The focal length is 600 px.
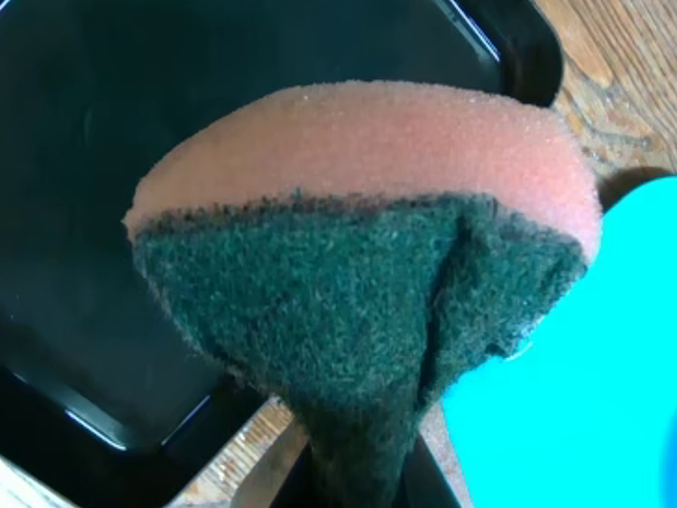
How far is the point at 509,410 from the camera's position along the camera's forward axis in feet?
1.044

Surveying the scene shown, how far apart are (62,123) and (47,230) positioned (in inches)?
1.76

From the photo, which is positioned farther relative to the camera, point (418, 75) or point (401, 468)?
point (418, 75)

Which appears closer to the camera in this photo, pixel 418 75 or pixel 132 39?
pixel 132 39

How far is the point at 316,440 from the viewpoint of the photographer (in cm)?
6.8

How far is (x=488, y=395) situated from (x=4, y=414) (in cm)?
22.3

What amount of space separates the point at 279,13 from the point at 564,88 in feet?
0.466

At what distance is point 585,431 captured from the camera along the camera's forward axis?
1.087 feet

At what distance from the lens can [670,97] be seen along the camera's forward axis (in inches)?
11.88

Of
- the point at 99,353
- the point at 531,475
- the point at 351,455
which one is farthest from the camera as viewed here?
the point at 531,475

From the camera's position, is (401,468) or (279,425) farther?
(279,425)

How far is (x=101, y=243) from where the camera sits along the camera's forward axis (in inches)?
10.22

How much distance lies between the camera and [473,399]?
1.022ft

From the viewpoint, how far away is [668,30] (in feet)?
0.964

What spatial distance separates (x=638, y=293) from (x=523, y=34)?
15.8 cm

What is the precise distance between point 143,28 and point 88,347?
0.450 ft

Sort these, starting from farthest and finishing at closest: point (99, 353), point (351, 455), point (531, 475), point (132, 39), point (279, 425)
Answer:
point (531, 475) → point (279, 425) → point (99, 353) → point (132, 39) → point (351, 455)

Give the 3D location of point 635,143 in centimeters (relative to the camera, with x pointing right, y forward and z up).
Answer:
(15.4, 30.3, 5.7)

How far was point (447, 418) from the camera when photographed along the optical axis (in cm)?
31.0

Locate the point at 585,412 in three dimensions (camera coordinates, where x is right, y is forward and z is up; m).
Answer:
(0.137, 0.329, -0.088)

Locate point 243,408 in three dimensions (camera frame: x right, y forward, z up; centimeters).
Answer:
(-4.0, 26.0, -6.6)

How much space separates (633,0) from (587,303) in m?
0.154

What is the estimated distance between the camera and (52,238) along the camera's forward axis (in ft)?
0.837
